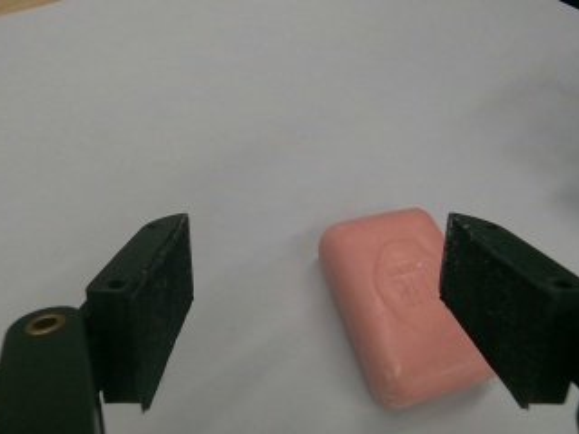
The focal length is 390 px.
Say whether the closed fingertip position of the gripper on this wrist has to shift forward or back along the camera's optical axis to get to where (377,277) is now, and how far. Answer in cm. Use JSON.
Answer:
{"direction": "forward", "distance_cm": 4.7}

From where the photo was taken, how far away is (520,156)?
24.6 cm

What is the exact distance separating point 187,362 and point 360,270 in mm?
81

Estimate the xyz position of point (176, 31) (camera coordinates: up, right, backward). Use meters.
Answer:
(0.142, -0.087, -0.297)

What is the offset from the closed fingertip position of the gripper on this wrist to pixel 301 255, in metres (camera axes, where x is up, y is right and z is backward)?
(-0.012, 0.000, -0.080)

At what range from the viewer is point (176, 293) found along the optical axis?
8.7 centimetres

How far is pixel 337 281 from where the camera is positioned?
0.167m

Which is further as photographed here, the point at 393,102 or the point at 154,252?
the point at 393,102

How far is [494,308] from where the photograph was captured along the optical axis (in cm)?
8.2

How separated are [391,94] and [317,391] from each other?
200 mm

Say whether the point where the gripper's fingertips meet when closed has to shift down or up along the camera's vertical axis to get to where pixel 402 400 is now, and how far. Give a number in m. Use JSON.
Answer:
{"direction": "down", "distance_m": 0.058}

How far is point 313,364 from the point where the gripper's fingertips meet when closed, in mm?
74

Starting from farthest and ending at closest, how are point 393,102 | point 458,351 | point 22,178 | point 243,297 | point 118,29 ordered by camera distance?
point 118,29 > point 393,102 > point 22,178 > point 243,297 > point 458,351

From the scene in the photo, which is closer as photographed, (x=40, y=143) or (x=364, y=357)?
(x=364, y=357)

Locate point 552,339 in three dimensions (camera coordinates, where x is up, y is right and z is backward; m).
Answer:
(-0.021, 0.045, -0.069)

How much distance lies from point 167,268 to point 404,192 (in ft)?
0.554

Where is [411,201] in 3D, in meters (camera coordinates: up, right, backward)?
(0.008, 0.067, -0.219)

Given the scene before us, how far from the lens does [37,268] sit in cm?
17.8

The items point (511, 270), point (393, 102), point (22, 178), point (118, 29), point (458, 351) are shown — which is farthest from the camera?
point (118, 29)

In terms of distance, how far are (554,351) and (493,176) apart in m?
0.188

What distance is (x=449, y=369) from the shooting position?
0.143 meters

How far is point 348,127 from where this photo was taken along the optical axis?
0.818ft

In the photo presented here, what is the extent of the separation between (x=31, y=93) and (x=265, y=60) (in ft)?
0.516

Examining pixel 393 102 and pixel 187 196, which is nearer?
pixel 187 196

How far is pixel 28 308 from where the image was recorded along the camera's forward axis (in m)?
0.168

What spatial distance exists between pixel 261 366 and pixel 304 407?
0.92 inches

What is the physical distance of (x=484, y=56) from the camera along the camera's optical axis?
1.006 ft
